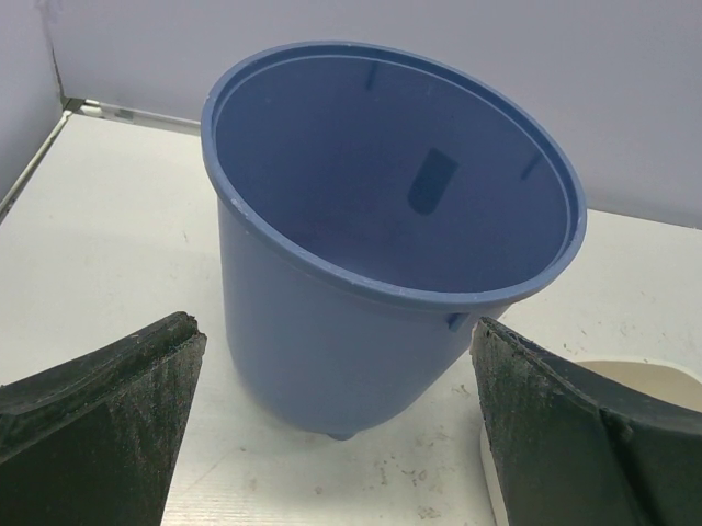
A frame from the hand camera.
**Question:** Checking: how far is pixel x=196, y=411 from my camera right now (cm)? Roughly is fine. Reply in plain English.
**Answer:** The z-distance from the camera to pixel x=196, y=411 is 43 cm.

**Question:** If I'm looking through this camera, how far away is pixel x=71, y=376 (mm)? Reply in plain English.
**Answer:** Pixel x=71, y=376 is at a depth of 91 mm.

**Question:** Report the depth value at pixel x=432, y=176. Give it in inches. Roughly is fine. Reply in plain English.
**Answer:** Seen from the camera, pixel x=432, y=176 lies at a depth of 17 in.

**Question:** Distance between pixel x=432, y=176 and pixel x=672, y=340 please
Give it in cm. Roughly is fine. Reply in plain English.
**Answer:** The distance of pixel x=432, y=176 from pixel x=672, y=340 is about 45 cm.

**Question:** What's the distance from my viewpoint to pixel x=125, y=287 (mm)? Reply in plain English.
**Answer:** Measured from the camera, pixel x=125, y=287 is 498 mm away.

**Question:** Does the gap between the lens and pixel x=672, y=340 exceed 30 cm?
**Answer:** Yes

